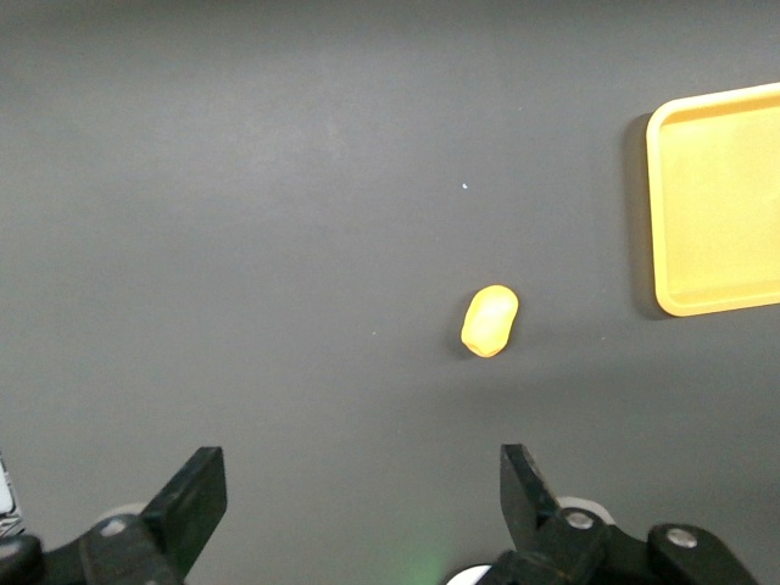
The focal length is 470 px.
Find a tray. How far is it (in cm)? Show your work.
Position in the image: (713, 145)
Endpoints: (713, 94), (713, 311)
Apparent span = 311 − 94 = 217 px
Actual span ≈ 26.5 cm
Distance from the camera = focal length × actual span / apparent span = 470 × 26.5 / 217 = 57.4 cm
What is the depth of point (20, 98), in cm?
61.2
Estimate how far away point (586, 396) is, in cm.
65.5
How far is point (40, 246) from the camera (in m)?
0.645
